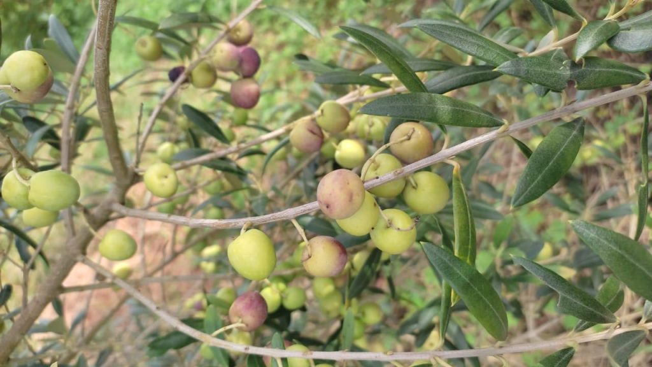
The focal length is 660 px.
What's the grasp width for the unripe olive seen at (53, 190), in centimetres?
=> 1.5 centimetres.
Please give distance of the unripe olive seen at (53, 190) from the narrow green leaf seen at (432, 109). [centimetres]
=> 14.3 centimetres.
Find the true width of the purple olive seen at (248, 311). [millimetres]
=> 15 millimetres.
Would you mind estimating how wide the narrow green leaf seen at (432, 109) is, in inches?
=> 0.4 inches.
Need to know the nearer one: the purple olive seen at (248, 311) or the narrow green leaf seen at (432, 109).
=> The narrow green leaf.
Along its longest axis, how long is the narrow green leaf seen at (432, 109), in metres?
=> 0.048 metres.
